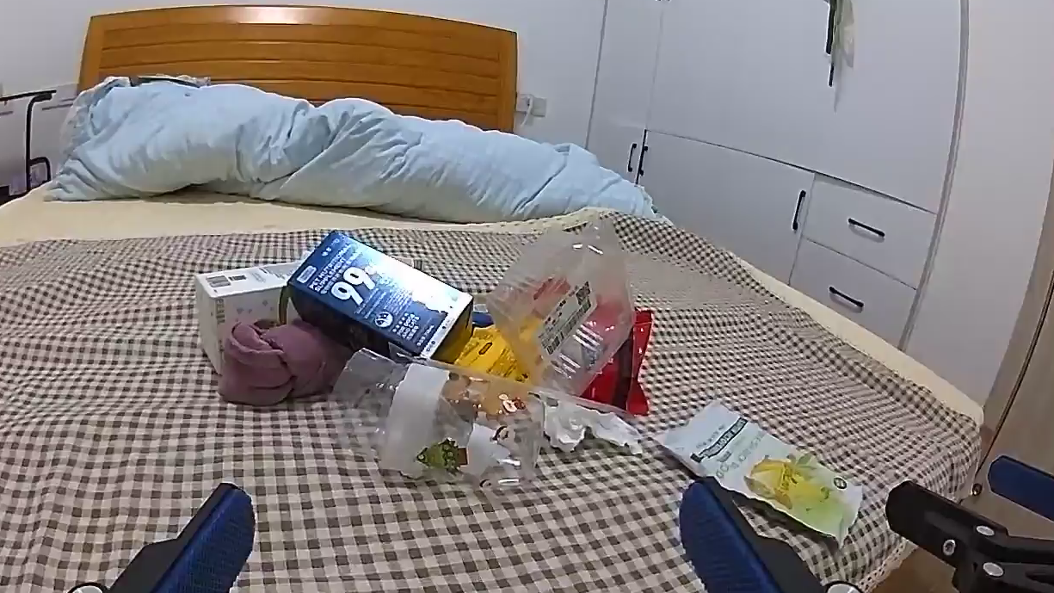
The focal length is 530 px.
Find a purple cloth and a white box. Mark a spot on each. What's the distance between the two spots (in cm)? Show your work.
Purple cloth: pixel (292, 360), depth ≈ 36.2 cm
White box: pixel (231, 293), depth ≈ 39.0 cm
Offset across the image ≈ 8.1 cm
Depth offset = 39.0 − 36.2 = 2.8 cm
Distance = √(offset across the image² + depth offset²) = √(8.1² + 2.8²) = 8.6 cm
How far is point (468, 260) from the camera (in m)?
0.79
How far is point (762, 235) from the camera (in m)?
1.60
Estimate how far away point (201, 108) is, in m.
1.00
